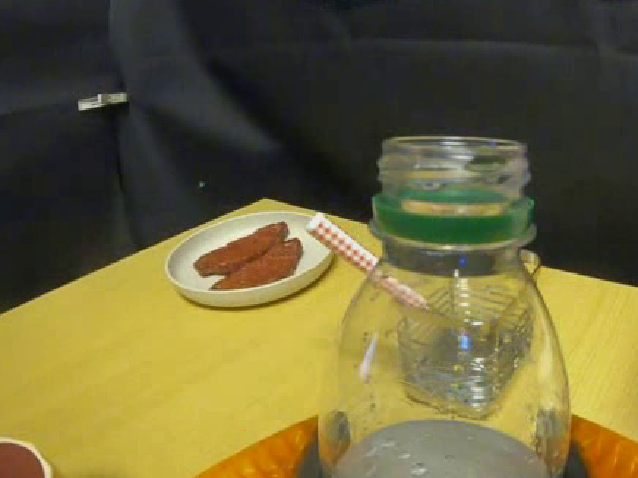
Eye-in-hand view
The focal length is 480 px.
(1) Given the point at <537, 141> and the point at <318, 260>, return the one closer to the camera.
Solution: the point at <537, 141>
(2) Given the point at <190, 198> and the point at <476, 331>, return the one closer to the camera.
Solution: the point at <476, 331>
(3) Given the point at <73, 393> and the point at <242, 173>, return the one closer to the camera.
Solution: the point at <73, 393>
